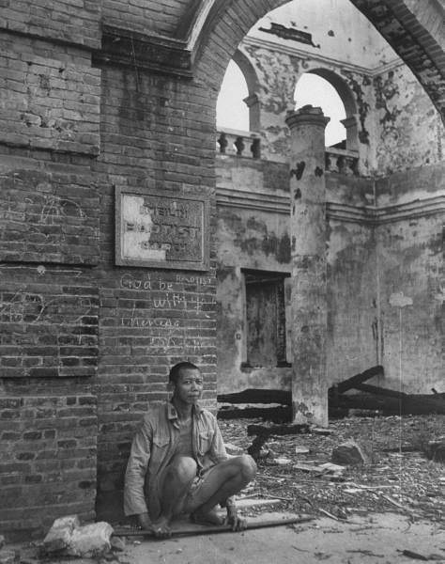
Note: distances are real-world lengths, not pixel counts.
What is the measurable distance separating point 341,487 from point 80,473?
9.57 feet

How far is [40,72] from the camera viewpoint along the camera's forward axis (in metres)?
4.75

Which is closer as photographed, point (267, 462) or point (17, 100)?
point (17, 100)

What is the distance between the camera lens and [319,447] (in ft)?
29.3

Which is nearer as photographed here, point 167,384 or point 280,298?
point 167,384

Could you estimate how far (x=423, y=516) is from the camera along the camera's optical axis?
17.8 ft

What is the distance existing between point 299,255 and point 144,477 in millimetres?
7011

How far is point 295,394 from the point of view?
10961 millimetres

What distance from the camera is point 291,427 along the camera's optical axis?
33.3 feet

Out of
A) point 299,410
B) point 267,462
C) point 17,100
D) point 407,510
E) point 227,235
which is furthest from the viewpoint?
point 227,235

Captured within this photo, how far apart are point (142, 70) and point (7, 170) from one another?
4.98 ft

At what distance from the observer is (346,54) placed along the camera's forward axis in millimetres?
14883

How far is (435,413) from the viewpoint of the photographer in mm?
12633

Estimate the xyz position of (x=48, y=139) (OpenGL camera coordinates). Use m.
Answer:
(-1.29, 1.05, -4.73)

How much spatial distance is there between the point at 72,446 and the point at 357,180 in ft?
37.9

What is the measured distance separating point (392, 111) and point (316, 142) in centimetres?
453

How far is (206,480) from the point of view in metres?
4.84

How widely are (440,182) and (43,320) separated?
443 inches

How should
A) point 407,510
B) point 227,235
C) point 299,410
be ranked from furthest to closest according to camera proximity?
point 227,235 → point 299,410 → point 407,510

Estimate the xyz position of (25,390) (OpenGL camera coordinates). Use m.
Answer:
(-1.40, -0.77, -4.55)

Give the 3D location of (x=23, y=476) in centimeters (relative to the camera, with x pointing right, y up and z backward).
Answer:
(-140, -136, -449)

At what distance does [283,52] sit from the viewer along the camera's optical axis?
45.4 feet

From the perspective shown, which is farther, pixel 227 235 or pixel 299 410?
pixel 227 235
